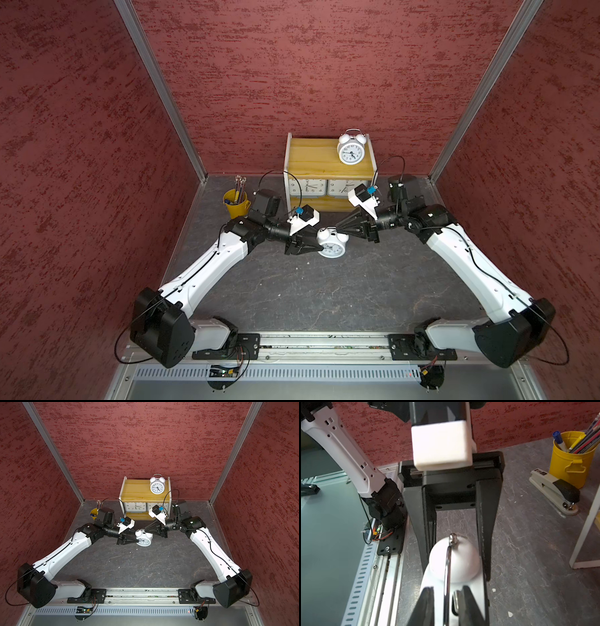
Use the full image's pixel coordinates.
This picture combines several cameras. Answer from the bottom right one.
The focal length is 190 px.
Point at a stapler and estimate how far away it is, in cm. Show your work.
Position in the image: (556, 491)
Endpoints: (548, 499), (564, 480)
Size in pixels = sqrt((564 - 548)^2 + (499 - 480)^2) = 25 px
Real size ≈ 6.2 cm
Depth = focal length * real size / size in pixels = 190 * 6.2 / 25 = 47.1 cm
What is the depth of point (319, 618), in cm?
44.3
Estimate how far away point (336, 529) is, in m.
0.63
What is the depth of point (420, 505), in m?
0.17
